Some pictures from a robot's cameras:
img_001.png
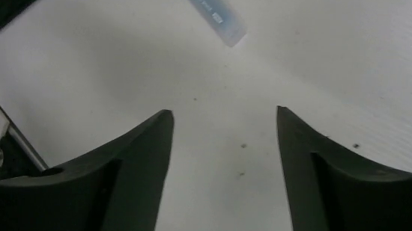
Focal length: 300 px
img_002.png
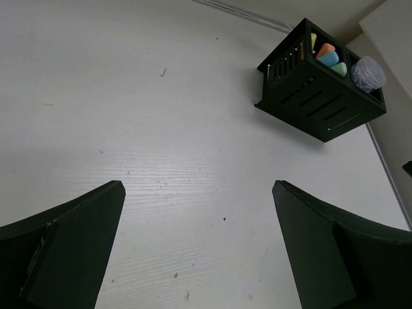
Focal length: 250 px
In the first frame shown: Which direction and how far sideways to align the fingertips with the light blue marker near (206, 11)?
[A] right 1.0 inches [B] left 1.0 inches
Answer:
[B]
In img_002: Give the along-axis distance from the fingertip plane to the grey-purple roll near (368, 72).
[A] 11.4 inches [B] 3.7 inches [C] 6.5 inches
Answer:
[A]
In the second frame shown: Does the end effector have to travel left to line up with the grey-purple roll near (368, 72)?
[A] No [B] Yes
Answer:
[A]
